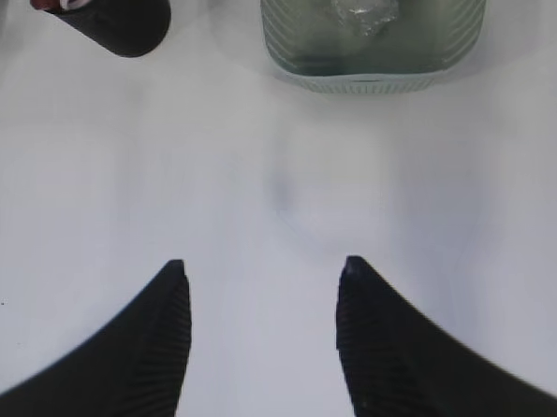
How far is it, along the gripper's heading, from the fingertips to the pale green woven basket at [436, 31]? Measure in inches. 12 in.
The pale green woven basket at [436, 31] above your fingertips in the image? Yes.
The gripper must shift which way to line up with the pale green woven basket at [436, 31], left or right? Right.
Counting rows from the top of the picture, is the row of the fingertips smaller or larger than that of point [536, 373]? Smaller.
